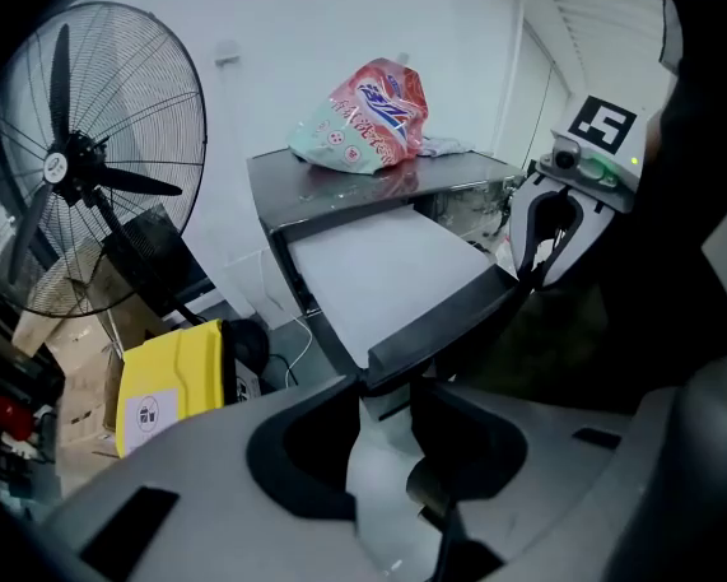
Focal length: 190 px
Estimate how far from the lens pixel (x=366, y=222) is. ~22.5 cm.
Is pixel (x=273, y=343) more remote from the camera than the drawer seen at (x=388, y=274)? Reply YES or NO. YES.
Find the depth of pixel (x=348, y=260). ~17.0 cm.
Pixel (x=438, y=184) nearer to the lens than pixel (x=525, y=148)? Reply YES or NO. YES.
